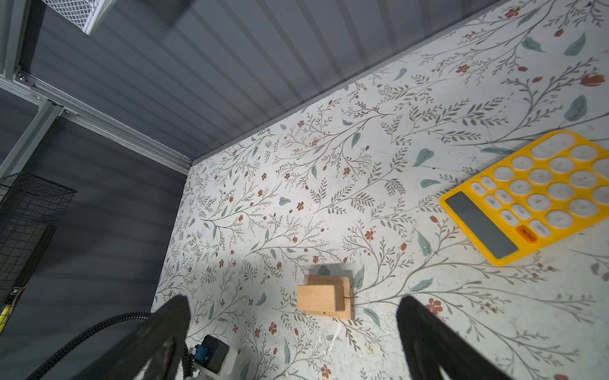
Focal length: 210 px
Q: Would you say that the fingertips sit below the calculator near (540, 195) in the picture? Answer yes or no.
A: yes
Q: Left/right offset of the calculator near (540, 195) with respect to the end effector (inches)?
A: right 9.9in
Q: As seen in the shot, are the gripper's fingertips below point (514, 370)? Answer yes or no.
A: no
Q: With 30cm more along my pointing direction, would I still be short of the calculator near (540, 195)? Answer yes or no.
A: no
